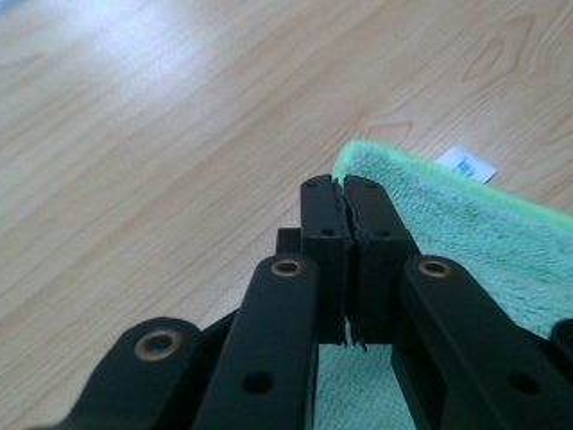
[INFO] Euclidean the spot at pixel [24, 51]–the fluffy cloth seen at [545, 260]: 275 millimeters
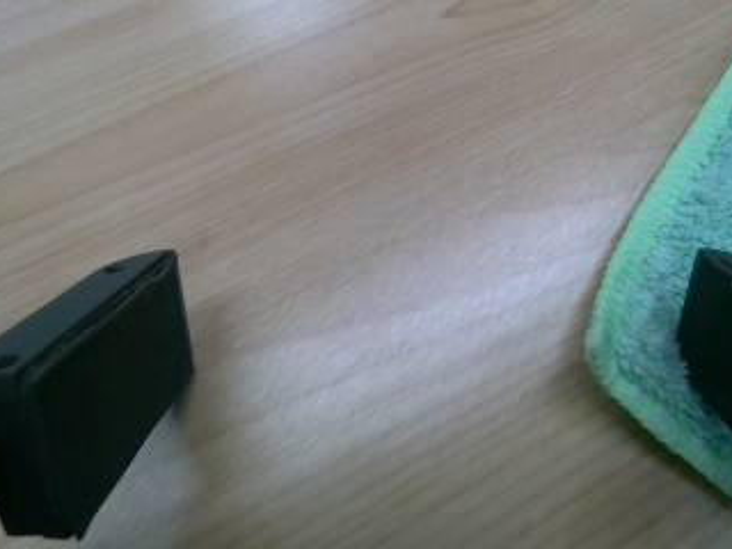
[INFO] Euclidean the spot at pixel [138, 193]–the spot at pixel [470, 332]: 79 millimeters
